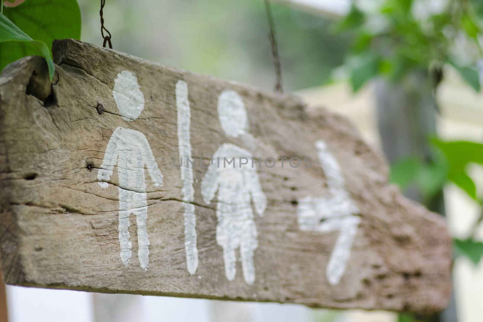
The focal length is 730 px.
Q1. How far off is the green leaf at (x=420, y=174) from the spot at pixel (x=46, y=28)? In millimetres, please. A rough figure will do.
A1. 490

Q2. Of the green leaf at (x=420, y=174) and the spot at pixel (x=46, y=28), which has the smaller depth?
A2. spot at pixel (x=46, y=28)

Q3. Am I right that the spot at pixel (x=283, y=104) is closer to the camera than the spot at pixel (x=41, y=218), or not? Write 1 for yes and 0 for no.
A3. 0

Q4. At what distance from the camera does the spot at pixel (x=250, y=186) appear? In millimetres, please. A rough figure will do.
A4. 600

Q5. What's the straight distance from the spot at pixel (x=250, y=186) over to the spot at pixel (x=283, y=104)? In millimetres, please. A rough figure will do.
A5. 88

